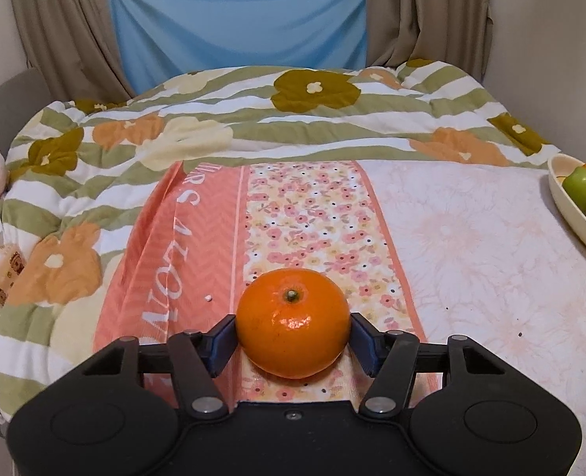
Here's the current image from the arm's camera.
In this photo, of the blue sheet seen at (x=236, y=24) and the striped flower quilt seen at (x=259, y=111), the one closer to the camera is the striped flower quilt.
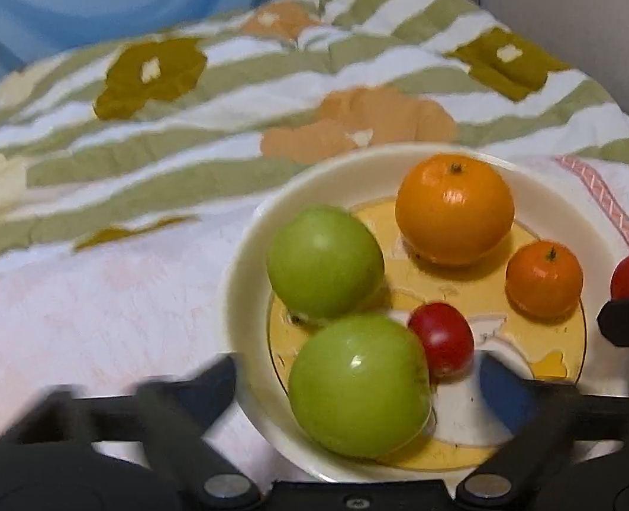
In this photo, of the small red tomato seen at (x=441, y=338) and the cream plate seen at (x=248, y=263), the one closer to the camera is the small red tomato.
